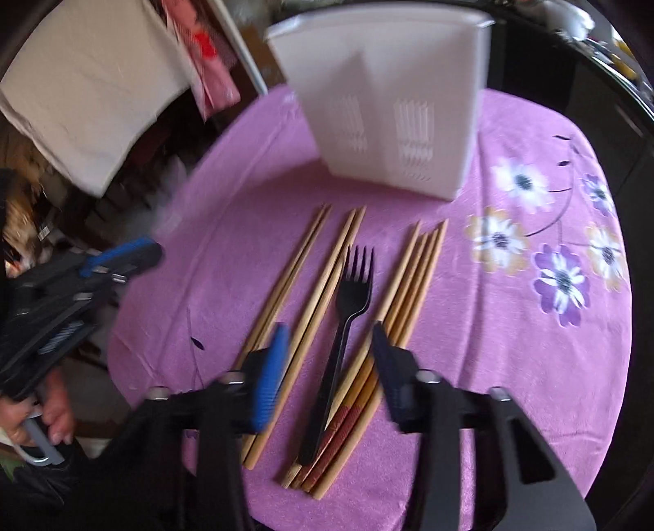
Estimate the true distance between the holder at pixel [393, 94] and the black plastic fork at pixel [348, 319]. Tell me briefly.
17.4 cm or so.
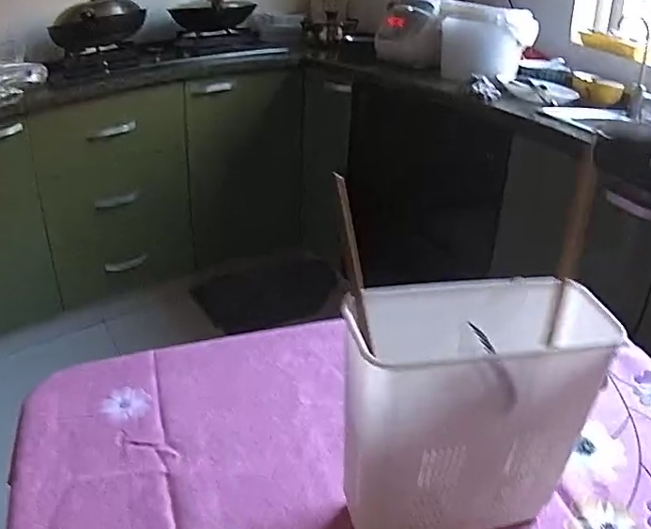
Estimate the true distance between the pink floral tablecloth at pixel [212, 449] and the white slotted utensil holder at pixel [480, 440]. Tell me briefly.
21.3 cm or so.
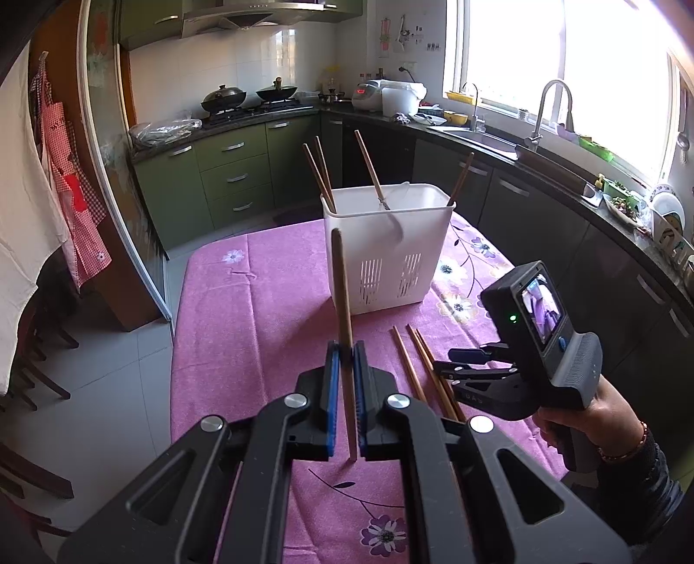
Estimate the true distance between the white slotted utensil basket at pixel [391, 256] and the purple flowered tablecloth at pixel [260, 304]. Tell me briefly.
20.0 cm or so.
